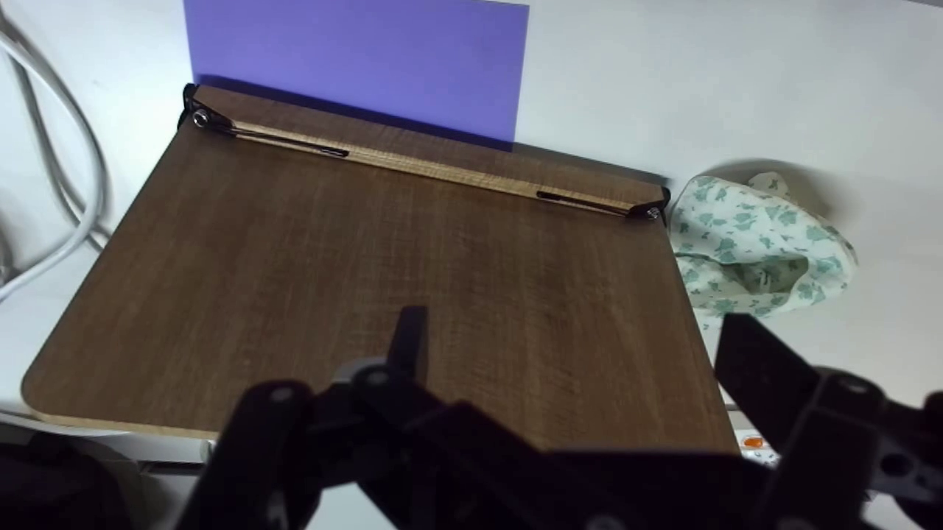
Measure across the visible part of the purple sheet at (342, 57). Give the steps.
True span ~ 26.2 cm
Endpoints: (188, 40), (521, 78)
Span in the image = sqrt((521 - 188)**2 + (78 - 40)**2) = 335 px
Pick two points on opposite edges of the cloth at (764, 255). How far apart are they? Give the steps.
True span ~ 11.2 cm
Endpoints: (744, 185), (781, 312)
Span in the image = sqrt((781 - 744)**2 + (312 - 185)**2) = 132 px
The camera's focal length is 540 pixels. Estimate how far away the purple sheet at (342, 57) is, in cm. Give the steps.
Distance = focal length * true span / span in the image = 540 * 26.2 / 335 = 42.2 cm
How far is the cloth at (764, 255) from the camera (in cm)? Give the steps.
Distance = focal length * true span / span in the image = 540 * 11.2 / 132 = 45.8 cm
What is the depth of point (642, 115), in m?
0.476
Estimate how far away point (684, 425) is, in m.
0.343
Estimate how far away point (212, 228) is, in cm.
34.9
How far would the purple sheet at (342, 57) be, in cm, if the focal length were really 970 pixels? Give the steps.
Distance = focal length * true span / span in the image = 970 * 26.2 / 335 = 75.9 cm
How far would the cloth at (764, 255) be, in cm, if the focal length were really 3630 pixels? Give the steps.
Distance = focal length * true span / span in the image = 3630 * 11.2 / 132 = 308.0 cm
